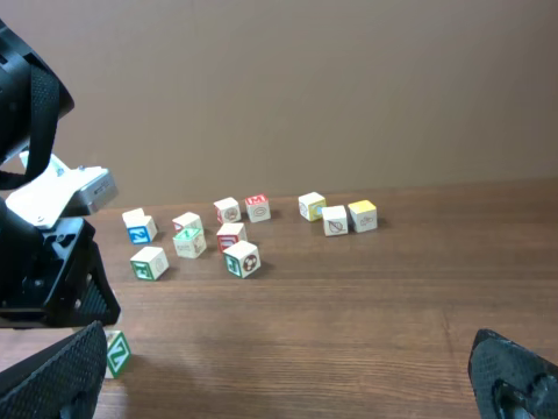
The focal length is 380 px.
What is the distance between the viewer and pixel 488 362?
85 millimetres

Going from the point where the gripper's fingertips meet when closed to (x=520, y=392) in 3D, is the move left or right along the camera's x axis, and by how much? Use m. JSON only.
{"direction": "right", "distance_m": 0.046}

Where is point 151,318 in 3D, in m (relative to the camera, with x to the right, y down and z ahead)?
(-0.136, 0.116, 0.405)

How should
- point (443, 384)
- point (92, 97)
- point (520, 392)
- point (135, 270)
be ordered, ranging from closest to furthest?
point (520, 392)
point (443, 384)
point (135, 270)
point (92, 97)

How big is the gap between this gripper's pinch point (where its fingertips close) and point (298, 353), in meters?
0.26

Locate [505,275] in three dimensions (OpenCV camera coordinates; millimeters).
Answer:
(235, 68, 384)

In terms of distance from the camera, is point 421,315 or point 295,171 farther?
point 295,171

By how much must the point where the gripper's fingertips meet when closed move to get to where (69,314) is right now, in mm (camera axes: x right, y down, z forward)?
(-140, 35, 155)

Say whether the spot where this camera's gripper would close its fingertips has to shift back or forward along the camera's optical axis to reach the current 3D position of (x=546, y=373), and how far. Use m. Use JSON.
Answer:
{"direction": "back", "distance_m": 0.027}

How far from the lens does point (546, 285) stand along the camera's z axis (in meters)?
0.36

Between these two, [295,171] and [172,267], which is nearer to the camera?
[172,267]

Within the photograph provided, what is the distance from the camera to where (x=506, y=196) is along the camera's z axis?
0.54 meters

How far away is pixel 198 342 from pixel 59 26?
0.52 meters

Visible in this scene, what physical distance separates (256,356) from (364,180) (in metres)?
0.37

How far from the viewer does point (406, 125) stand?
0.57 m

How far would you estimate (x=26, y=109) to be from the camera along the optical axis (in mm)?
207

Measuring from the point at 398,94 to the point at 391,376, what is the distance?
0.40 meters

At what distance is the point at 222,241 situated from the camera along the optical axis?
1.629 ft

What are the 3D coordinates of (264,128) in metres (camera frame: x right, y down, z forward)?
(-0.023, -0.129, 0.604)

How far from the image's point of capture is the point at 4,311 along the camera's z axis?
0.23 m

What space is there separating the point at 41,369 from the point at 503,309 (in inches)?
14.72

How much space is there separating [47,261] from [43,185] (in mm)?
68

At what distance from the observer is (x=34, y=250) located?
0.791 ft

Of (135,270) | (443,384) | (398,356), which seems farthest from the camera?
(135,270)

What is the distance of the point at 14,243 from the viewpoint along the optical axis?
8.97 inches

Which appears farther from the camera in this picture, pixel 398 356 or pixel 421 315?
pixel 421 315

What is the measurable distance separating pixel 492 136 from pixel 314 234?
0.31 meters
